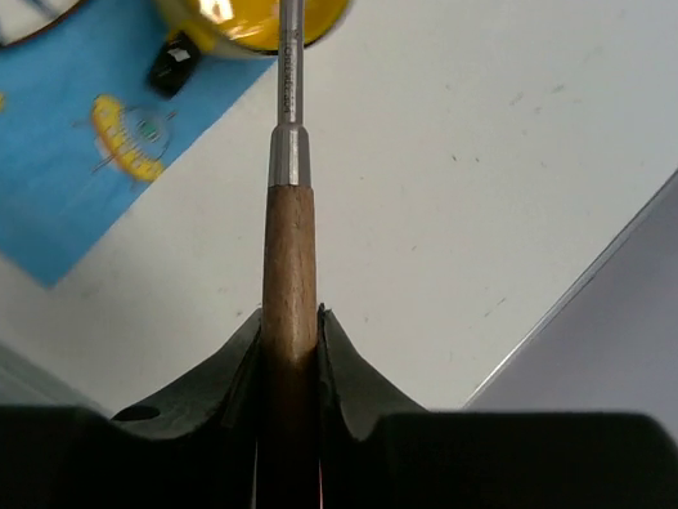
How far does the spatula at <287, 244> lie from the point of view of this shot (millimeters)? Somewhere near 110 mm.
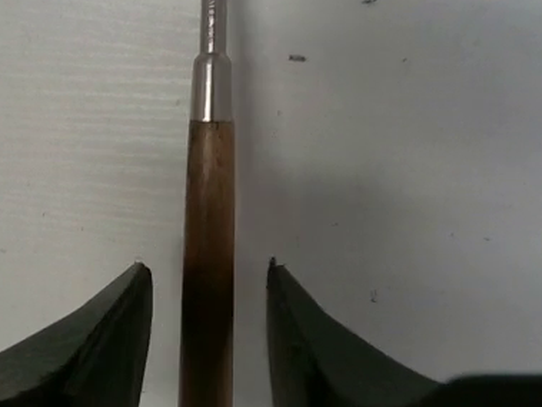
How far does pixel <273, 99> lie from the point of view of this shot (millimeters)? Somewhere near 150 mm.
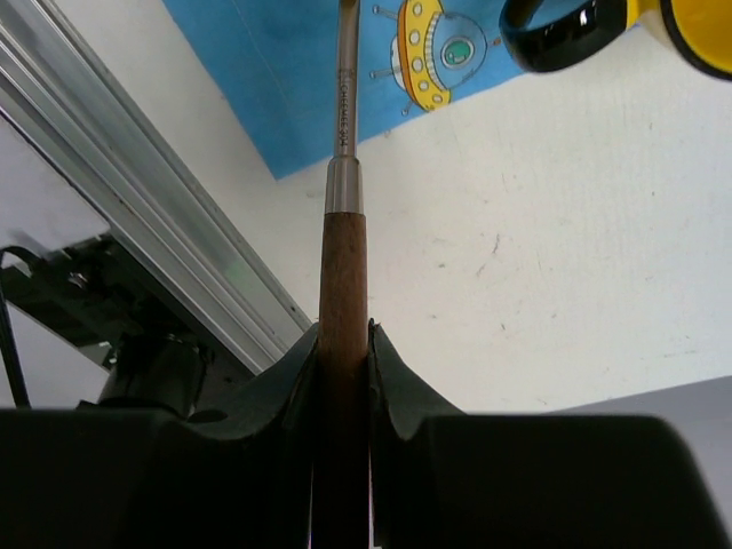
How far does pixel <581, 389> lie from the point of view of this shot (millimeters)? Somewhere near 406 mm.
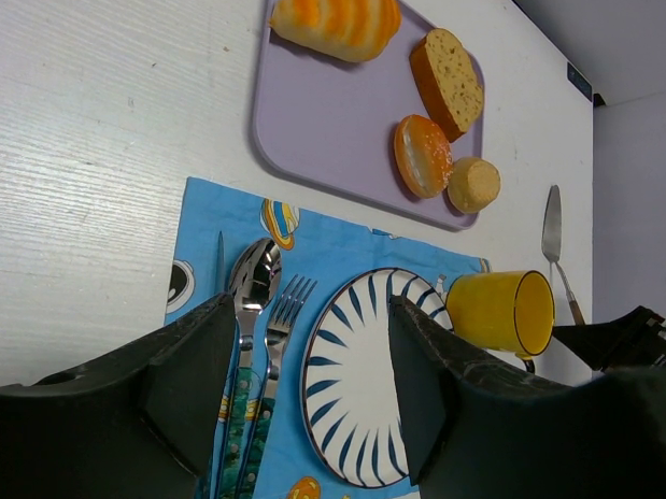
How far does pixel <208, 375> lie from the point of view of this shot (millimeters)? Somewhere near 114 mm.
